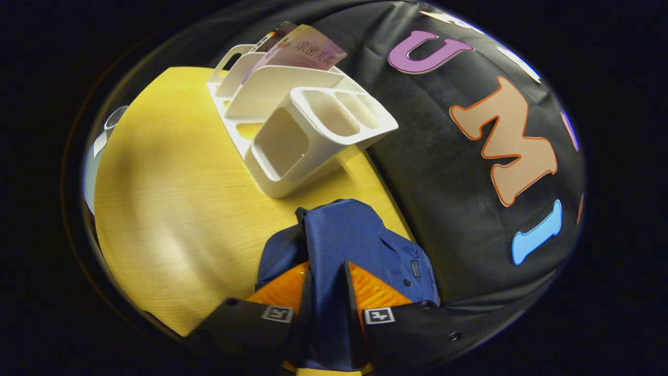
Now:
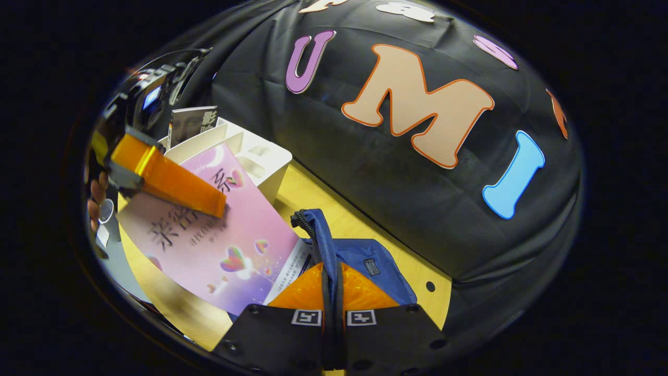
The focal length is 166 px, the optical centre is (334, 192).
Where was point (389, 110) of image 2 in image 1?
[489, 133]
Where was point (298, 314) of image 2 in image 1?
on the gripper
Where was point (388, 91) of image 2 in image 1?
[496, 117]
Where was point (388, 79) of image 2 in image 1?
[500, 108]
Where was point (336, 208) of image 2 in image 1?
[385, 198]
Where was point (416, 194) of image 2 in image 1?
[468, 215]
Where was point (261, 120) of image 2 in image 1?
hidden
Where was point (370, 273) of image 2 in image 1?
[414, 274]
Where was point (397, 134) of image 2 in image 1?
[485, 157]
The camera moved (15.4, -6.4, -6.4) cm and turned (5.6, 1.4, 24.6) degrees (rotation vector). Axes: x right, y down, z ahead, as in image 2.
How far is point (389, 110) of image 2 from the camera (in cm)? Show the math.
Same point in image 1: (489, 133)
Lens distortion: too large to triangulate
Estimated depth ≈ 36.4 cm
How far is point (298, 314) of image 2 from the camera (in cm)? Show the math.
Same point in image 1: it moves with the camera, so can't triangulate
Estimated depth ≈ 6.0 cm
